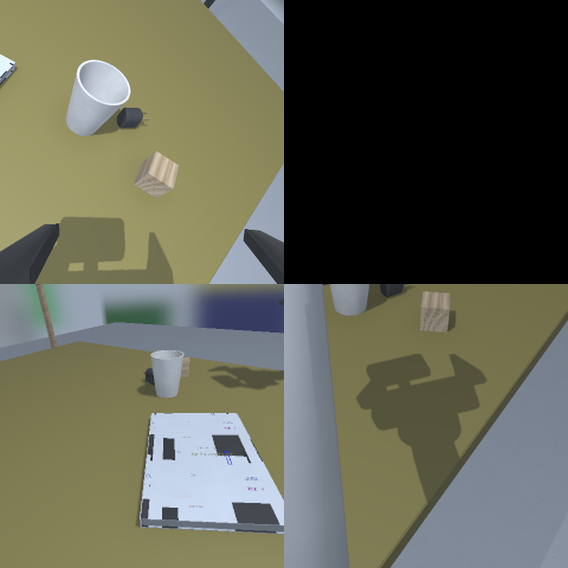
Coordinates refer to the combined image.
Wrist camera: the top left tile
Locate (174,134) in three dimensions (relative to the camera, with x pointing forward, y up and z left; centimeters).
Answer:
(45.0, 1.2, -5.6)

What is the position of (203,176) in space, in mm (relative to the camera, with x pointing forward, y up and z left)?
(435, -60, -104)

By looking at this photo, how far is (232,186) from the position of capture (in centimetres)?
46.1

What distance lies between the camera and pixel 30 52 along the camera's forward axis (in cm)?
37.6

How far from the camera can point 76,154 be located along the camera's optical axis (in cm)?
32.9

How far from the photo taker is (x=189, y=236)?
35.8cm

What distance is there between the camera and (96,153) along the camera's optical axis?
0.35 m

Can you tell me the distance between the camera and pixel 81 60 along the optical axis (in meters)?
0.42

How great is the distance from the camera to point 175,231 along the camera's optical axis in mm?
350

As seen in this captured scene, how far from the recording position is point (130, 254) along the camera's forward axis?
300 millimetres

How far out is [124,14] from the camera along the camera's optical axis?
567mm

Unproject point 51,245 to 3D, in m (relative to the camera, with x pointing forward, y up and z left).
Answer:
(0.097, -0.042, 0.037)
